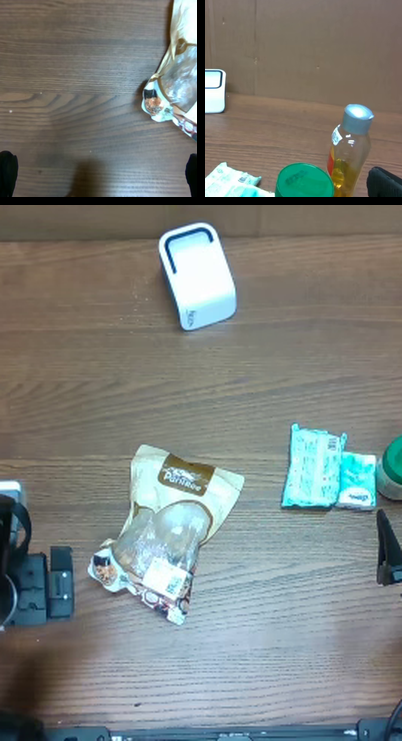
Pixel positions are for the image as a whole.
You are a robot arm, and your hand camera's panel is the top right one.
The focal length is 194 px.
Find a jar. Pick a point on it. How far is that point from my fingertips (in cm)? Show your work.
Where the fingertips would meet: pixel (274, 176), depth ≈ 9.5 cm
Jar: pixel (303, 188), depth ≈ 20.7 cm
Forward = object depth - fingertip depth = 20.7 - 9.5 = 11.2 cm
Right of the fingertips ≈ 3.1 cm
Down from the fingertips ≈ 5.5 cm
Straight-line distance = √(forward² + right² + down²) = √(11.2² + 3.1² + 5.5²) = 12.9 cm
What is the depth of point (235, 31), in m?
0.579
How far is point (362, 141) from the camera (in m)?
0.216
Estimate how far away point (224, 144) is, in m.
0.403
